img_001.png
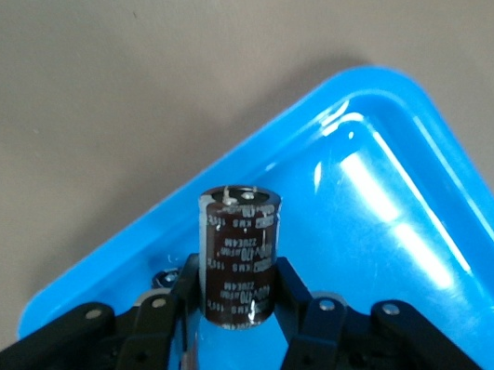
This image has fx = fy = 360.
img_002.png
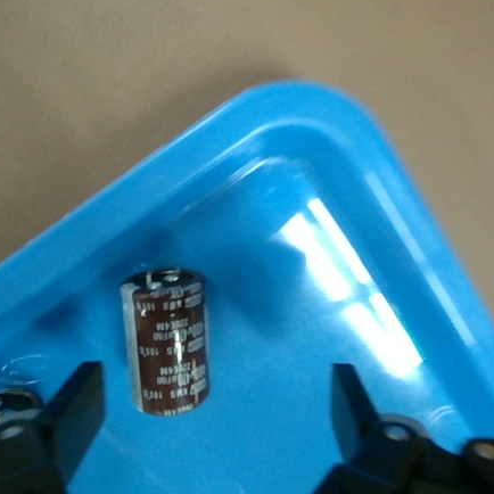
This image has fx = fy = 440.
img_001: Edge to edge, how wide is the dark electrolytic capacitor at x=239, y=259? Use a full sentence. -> The span of the dark electrolytic capacitor at x=239, y=259 from edge to edge is 28 millimetres.
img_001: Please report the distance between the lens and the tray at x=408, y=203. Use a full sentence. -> Relative to the camera, the tray at x=408, y=203 sits at a depth of 211 millimetres.
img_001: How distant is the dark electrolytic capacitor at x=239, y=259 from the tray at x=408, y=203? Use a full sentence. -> The vector from the tray at x=408, y=203 to the dark electrolytic capacitor at x=239, y=259 has a length of 128 millimetres.
